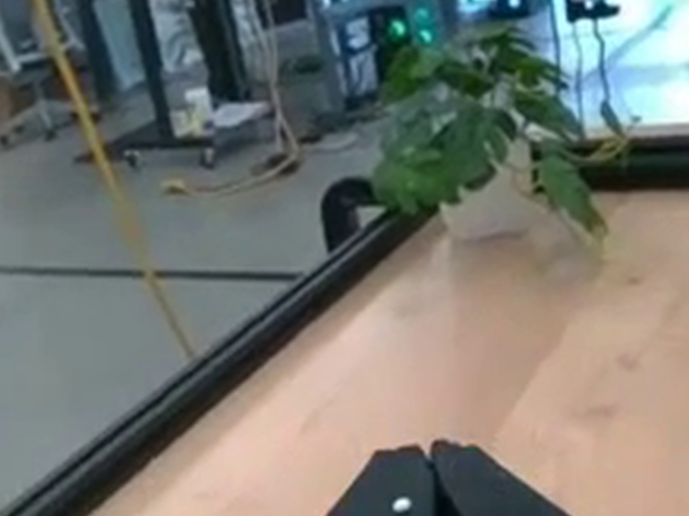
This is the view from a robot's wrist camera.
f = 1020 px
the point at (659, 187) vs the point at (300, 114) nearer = the point at (659, 187)
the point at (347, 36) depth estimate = 4.30 m
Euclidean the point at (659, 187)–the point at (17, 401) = 2.06 m
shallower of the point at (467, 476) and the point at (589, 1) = the point at (467, 476)
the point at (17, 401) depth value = 2.48 m
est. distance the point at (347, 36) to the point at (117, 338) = 2.04 m
